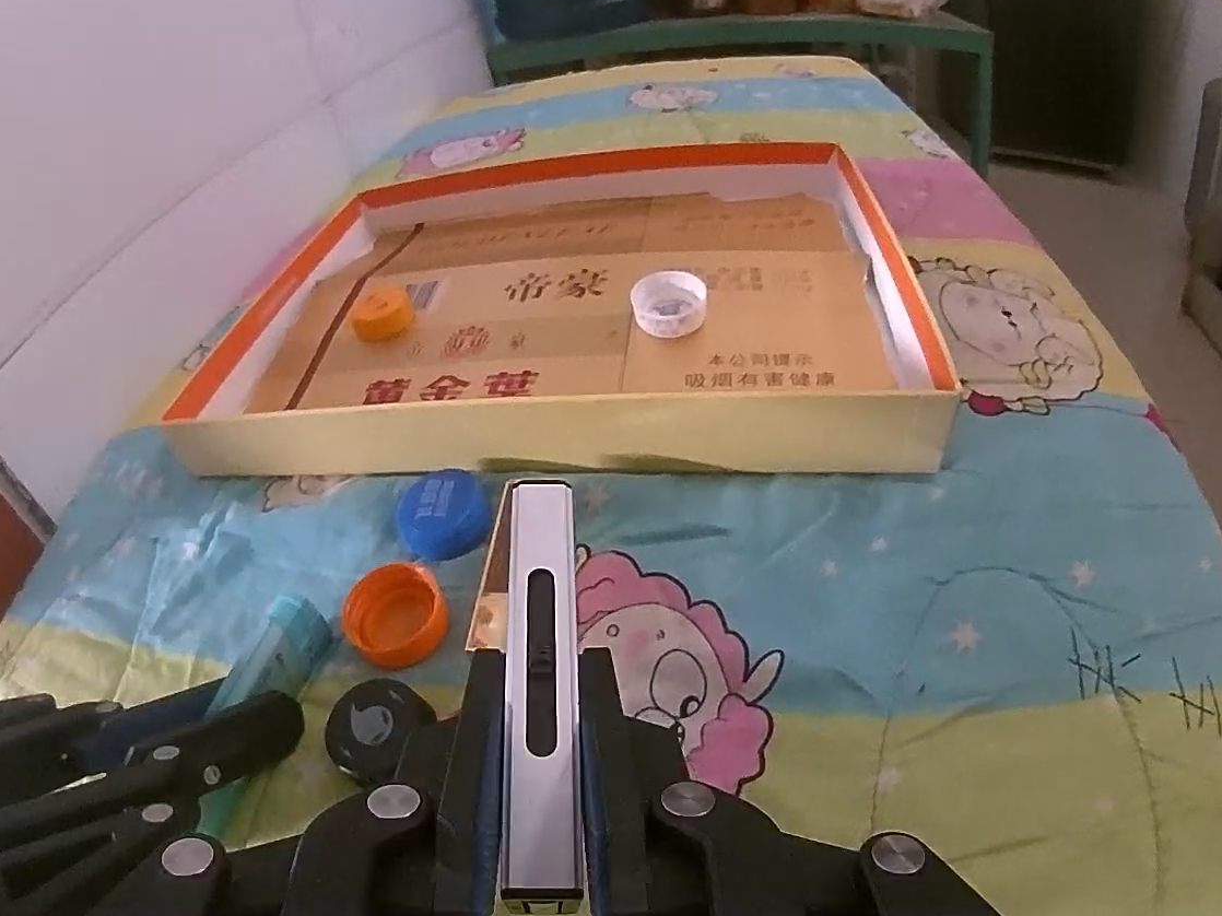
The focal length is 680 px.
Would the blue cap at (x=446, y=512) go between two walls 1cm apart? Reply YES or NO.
NO
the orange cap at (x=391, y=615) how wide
3.1cm
